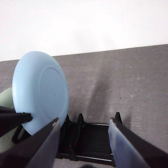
Q: how far are the fingertips from the rack at column 89, row 140? Tell me briefly.
My estimate: 38.9 cm.

Which side would I find the green plate at column 3, row 101 on relative to my fingers, left or right? Answer in a sentence.
I'm going with left.

How far ahead of your fingertips is the green plate at column 3, row 101, counting only the way the gripper faces? Tell me briefly.
Around 29.2 cm to go.

